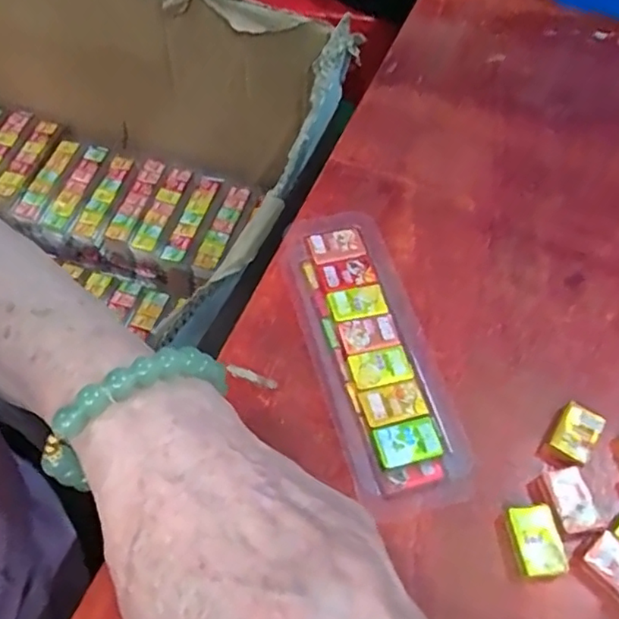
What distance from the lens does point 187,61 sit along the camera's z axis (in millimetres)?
610

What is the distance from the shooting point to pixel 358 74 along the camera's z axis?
2.723 ft

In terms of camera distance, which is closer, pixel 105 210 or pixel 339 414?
pixel 339 414

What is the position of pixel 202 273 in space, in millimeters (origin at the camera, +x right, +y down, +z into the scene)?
(-113, -38, 649)

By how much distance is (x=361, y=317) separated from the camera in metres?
0.272

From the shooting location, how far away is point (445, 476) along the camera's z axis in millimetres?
243

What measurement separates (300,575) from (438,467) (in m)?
0.096

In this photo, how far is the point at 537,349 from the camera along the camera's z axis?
29.1 centimetres

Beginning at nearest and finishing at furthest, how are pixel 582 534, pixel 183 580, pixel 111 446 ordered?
pixel 183 580 < pixel 111 446 < pixel 582 534

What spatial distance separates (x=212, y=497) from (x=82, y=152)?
0.651m

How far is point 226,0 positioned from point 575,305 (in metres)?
0.414

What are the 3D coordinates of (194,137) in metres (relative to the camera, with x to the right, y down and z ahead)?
(-0.125, -0.187, 0.667)

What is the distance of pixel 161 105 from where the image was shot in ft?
2.162

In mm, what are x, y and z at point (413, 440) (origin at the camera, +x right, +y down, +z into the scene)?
(41, 52, 242)

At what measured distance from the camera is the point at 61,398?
20.9 cm

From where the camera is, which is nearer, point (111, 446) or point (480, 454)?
point (111, 446)

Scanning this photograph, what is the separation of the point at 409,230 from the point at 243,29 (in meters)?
0.343

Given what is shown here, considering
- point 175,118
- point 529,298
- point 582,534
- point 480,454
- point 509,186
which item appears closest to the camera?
point 582,534

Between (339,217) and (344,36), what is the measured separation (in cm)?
26.6

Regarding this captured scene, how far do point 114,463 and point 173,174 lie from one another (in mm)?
585

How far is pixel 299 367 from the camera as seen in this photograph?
0.273 meters

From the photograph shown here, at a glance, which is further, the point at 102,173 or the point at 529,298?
the point at 102,173

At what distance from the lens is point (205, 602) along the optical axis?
0.162 metres
